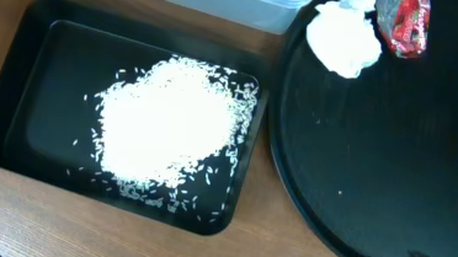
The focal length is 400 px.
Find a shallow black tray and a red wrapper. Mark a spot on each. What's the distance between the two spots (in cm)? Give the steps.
Shallow black tray: at (75, 44), depth ≈ 44.9 cm
Red wrapper: at (404, 1), depth ≈ 40.7 cm
Offset in the image plane ≈ 35.2 cm
Depth offset = 44.9 - 40.7 = 4.2 cm
Total distance = √(offset in the image plane² + depth offset²) = √(35.2² + 4.2²) = 35.4 cm
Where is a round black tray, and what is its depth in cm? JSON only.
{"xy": [422, 151], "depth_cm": 42.0}
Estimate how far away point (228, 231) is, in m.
0.412
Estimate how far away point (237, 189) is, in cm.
41.3
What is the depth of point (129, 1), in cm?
45.7
